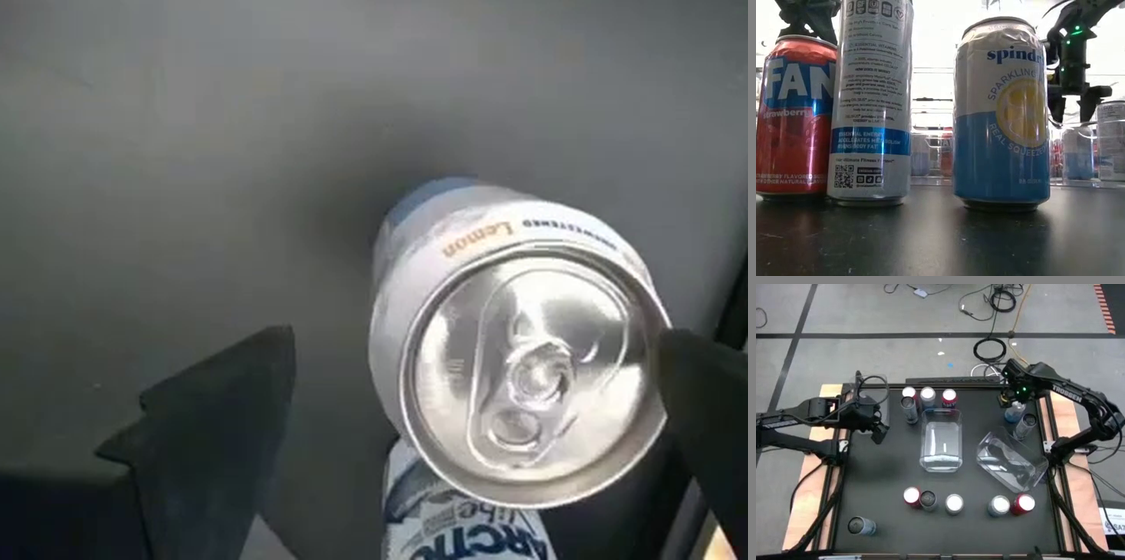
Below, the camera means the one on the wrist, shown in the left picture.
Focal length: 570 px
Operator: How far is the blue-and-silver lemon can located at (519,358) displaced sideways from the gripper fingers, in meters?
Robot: Best guess: 0.008 meters to the right.
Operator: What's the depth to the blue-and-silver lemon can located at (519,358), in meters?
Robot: It's roughly 0.113 meters from the lens.
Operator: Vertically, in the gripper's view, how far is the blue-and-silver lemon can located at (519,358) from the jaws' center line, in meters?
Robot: Should be 0.004 meters down.
